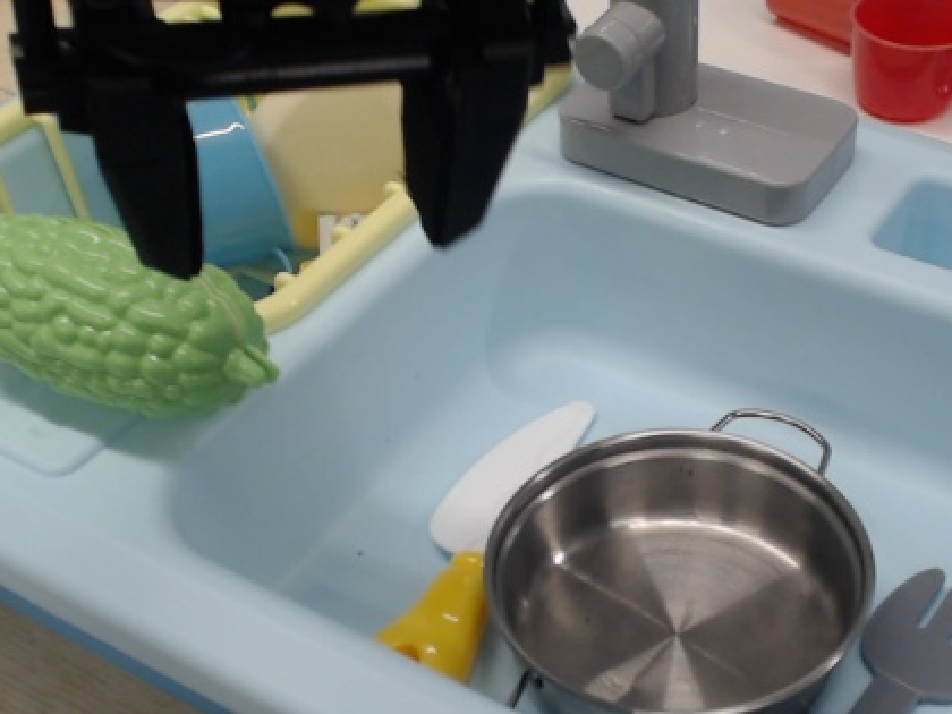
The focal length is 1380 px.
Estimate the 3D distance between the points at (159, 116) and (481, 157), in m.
0.06
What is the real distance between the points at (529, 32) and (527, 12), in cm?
0.5
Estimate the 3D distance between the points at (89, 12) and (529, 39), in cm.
7.6
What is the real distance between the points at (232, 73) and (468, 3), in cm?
4.5
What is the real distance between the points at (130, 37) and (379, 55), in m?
0.04
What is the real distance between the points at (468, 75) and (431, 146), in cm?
3.4
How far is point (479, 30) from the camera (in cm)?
25.5
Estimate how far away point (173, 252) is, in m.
0.26
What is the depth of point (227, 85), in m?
0.25
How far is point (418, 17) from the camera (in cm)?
25.8
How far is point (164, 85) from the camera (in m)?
0.23
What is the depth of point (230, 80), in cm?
24.6
